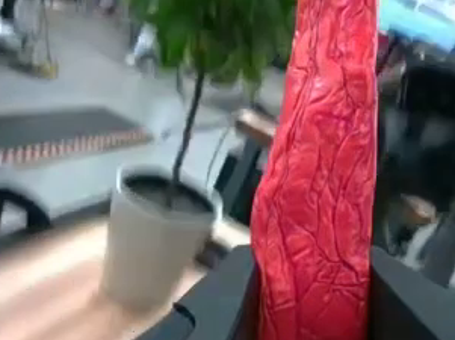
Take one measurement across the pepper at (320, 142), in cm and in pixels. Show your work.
Actual size ≈ 2.1 cm
Edges: (274, 140), (376, 146)
Apparent size = √((376 − 274)² + (146 − 140)²) = 102 px
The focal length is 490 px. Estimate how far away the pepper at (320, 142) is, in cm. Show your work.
Distance = focal length × actual size / apparent size = 490 × 2.1 / 102 = 10.1 cm
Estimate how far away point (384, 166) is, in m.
0.404
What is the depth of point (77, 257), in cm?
64.8
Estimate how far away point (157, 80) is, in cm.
542.6
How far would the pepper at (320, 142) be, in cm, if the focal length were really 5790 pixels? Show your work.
Distance = focal length × actual size / apparent size = 5790 × 2.1 / 102 = 119.2 cm
